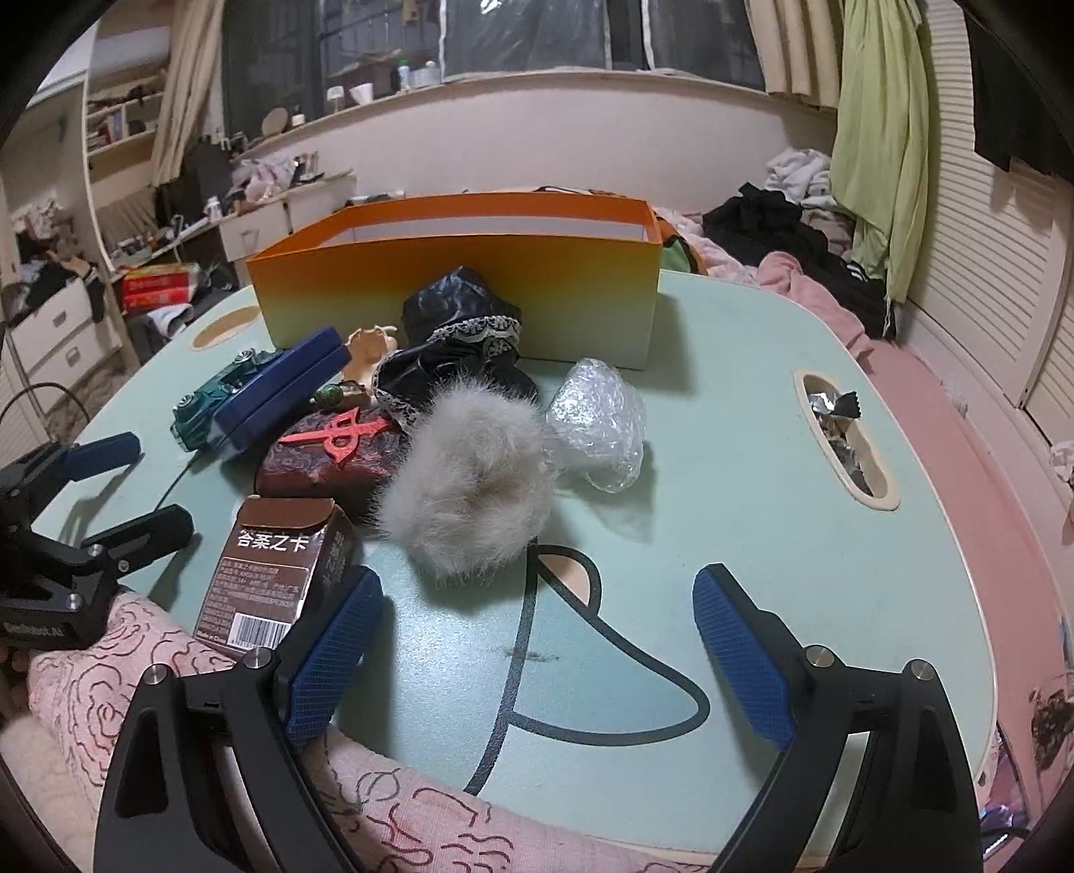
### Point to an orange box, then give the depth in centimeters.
(582, 282), 16.7 centimeters

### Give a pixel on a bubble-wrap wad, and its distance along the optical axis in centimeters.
(598, 424), 12.8 centimeters

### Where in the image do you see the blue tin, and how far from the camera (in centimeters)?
(282, 397), 13.1 centimeters

